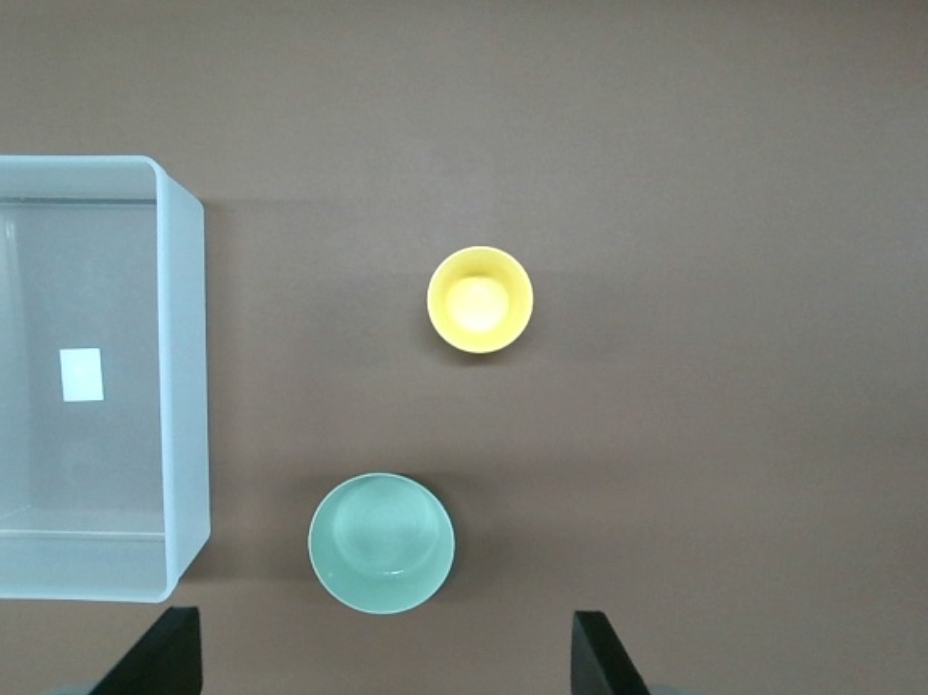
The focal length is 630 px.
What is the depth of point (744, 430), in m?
0.542
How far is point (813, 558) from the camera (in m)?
0.553
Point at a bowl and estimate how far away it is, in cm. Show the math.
Location: (381, 541)
Endpoints: (308, 544), (455, 544)
Size in the image = 455 - 308 = 147 px
True size ~ 12.4 cm
Depth = focal length * true size / size in the image = 630 * 12.4 / 147 = 53.1 cm
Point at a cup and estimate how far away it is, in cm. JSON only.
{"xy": [481, 300], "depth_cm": 52.8}
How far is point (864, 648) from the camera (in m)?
0.561
